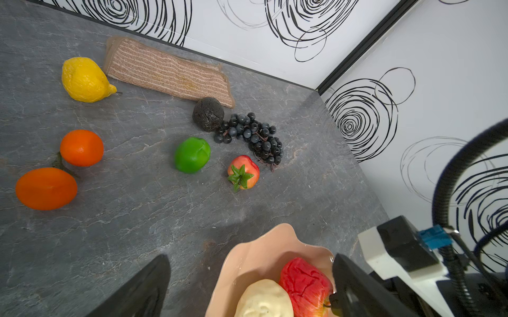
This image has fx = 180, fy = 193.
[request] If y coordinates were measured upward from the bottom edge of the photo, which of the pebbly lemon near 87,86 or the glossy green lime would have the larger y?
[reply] The pebbly lemon.
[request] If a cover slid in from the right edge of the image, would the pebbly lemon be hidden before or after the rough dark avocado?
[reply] After.
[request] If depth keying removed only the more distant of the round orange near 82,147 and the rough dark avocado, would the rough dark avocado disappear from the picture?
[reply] Yes.
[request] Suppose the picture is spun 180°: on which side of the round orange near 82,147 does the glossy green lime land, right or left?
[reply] Left.
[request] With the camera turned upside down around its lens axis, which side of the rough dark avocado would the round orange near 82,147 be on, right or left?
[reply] Right.
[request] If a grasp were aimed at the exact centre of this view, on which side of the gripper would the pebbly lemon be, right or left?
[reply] Left.
